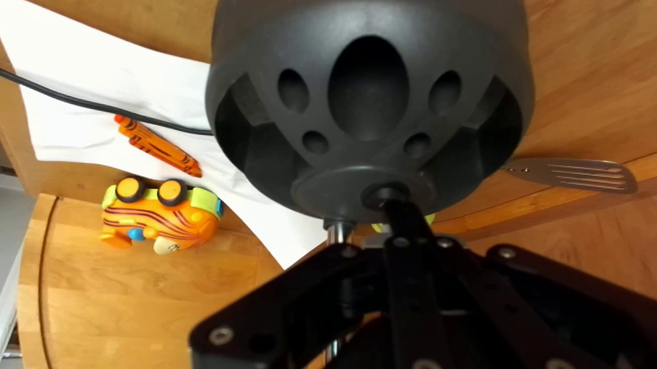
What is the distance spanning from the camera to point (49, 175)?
1.347 feet

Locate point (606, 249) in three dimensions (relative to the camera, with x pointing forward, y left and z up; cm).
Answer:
(34.6, -25.3, -5.8)

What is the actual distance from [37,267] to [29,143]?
0.176 m

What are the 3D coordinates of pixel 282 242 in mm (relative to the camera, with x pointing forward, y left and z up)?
(410, 53, -61)

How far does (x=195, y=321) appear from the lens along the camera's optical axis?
503 mm

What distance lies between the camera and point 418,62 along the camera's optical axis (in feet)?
0.428

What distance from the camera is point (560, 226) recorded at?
0.387 metres

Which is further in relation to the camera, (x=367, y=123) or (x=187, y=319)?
(x=187, y=319)

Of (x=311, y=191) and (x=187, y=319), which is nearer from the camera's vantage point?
(x=311, y=191)

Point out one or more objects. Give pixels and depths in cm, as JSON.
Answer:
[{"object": "round dark button", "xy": [385, 195], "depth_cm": 16.7}, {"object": "slotted spatula", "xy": [574, 173], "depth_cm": 29.9}]

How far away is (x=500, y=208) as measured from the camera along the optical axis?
409 millimetres

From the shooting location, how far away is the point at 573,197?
0.344 meters

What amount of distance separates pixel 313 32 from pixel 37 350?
48.5cm

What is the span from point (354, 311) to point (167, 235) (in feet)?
1.062

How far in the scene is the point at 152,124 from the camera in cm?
29.2

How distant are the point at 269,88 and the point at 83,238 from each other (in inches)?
17.46

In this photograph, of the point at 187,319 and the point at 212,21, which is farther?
the point at 187,319

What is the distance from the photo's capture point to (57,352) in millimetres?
422
